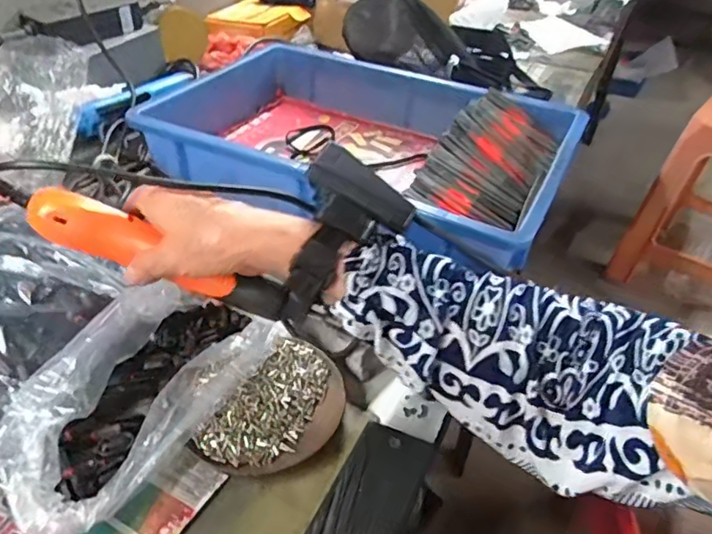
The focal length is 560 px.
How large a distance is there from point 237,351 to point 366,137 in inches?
16.58

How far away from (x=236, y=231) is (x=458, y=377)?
16.4cm

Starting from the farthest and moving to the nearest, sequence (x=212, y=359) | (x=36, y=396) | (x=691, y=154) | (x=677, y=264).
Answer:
(x=677, y=264)
(x=691, y=154)
(x=212, y=359)
(x=36, y=396)

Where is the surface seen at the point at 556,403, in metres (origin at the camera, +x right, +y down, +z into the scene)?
(0.118, 0.080, 0.333)

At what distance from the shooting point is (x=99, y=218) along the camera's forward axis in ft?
1.279

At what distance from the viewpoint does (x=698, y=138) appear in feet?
4.164

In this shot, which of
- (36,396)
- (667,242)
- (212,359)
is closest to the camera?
(36,396)

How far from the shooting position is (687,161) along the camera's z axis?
1.316 meters

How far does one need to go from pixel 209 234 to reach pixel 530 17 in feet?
3.779

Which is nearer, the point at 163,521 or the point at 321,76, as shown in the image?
the point at 163,521

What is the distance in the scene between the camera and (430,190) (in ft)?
1.745

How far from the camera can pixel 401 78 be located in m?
0.728

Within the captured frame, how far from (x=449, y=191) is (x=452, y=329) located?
22.9 cm

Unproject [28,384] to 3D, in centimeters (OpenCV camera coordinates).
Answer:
(-19.8, 7.1, 33.9)

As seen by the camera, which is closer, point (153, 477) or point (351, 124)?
point (153, 477)

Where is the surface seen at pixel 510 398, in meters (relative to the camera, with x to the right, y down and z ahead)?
(0.092, 0.079, 0.337)

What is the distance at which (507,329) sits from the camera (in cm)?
33.0

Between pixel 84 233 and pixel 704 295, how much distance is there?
1.595 m

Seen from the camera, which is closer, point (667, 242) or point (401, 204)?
point (401, 204)

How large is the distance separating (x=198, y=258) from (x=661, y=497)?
290 mm

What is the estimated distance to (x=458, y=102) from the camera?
71.3 cm

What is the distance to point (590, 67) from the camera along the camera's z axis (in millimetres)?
1007

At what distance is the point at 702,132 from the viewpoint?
1.261 metres
